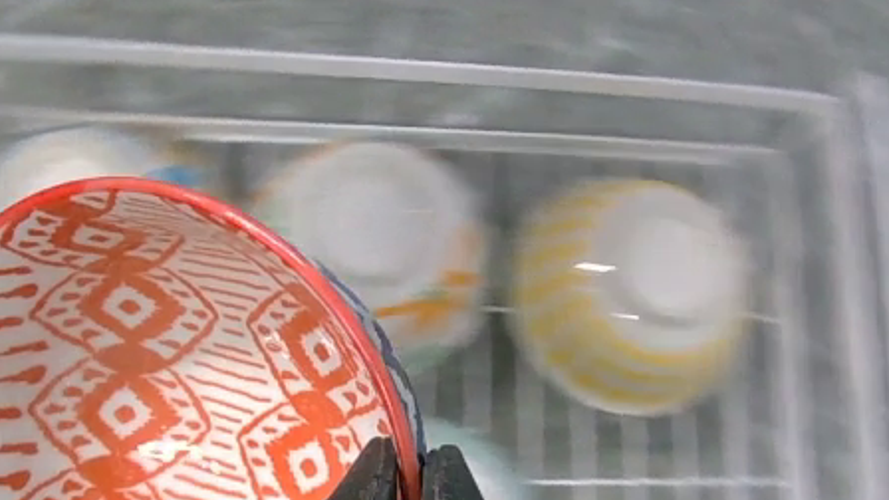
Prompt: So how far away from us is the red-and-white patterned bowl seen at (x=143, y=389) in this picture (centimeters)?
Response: The camera is 18.4 centimeters from the red-and-white patterned bowl seen at (x=143, y=389).

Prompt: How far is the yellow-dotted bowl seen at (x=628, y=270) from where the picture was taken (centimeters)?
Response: Maybe 33.8 centimeters.

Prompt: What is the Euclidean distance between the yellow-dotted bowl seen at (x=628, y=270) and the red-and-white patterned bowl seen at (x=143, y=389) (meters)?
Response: Straight line: 0.220 meters.

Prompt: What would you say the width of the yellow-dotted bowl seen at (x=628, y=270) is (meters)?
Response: About 0.108 meters, judging by the image.

